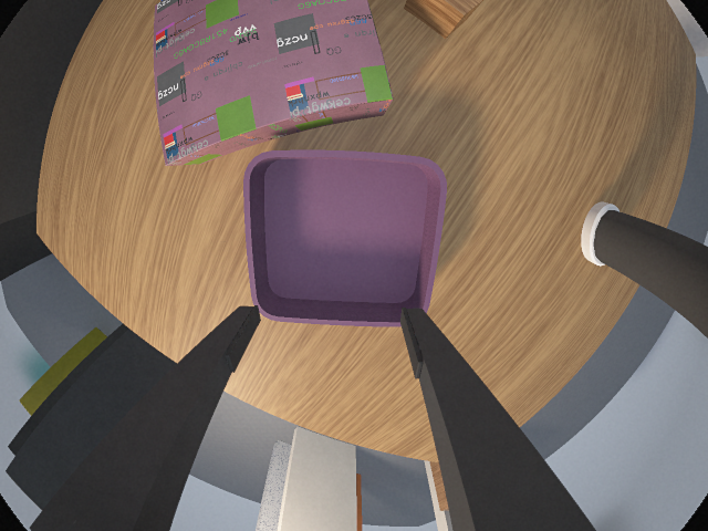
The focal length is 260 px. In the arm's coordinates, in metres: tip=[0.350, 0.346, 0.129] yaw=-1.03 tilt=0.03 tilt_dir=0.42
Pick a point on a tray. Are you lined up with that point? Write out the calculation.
Tray: pixel (342, 235)
Where the gripper would land: (341, 230)
Offset right in the image ≈ 0.001 m
Offset up in the image ≈ -0.005 m
Image right, in the arm's axes = (cos(yaw), sin(yaw)) = (cos(-1.03), sin(-1.03)) = (0.515, -0.857)
Image up, in the arm's axes = (-sin(yaw), cos(yaw)) = (0.857, 0.515)
Move = offset right × image right + offset up × image up = 0.001 × (0.515, -0.857) + (-0.005) × (0.857, 0.515) = (-0.004, -0.003) m
Target = tip + move = (0.350, 0.346) + (-0.004, -0.003) = (0.346, 0.343) m
Distance to move = √((-0.004)² + (-0.003)²) = 0.005 m
Lined up (within 0.02 m)? 0.005 < 0.02, so yes
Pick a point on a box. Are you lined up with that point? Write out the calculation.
Box: pixel (261, 72)
Where the gripper would land: (341, 230)
Offset right in the image ≈ -0.059 m
Offset up in the image ≈ 0.139 m
Image right, in the arm's axes = (cos(yaw), sin(yaw)) = (cos(-1.03), sin(-1.03)) = (0.515, -0.857)
Image up, in the arm's axes = (-sin(yaw), cos(yaw)) = (0.857, 0.515)
Move = offset right × image right + offset up × image up = -0.059 × (0.515, -0.857) + 0.139 × (0.857, 0.515) = (0.089, 0.122) m
Target = tip + move = (0.350, 0.346) + (0.089, 0.122) = (0.439, 0.468) m
Distance to move = √(0.089² + 0.122²) = 0.151 m
Lined up (within 0.02 m)? 0.151 ≥ 0.02, so no
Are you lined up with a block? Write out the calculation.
Block: pixel (443, 13)
Where the gripper would land: (341, 230)
Offset right in the image ≈ 0.091 m
Offset up in the image ≈ 0.221 m
Image right, in the arm's axes = (cos(yaw), sin(yaw)) = (cos(-1.03), sin(-1.03)) = (0.515, -0.857)
Image up, in the arm's axes = (-sin(yaw), cos(yaw)) = (0.857, 0.515)
Move = offset right × image right + offset up × image up = 0.091 × (0.515, -0.857) + 0.221 × (0.857, 0.515) = (0.236, 0.036) m
Target = tip + move = (0.350, 0.346) + (0.236, 0.036) = (0.586, 0.382) m
Distance to move = √(0.236² + 0.036²) = 0.239 m
Lined up (within 0.02 m)? 0.239 ≥ 0.02, so no
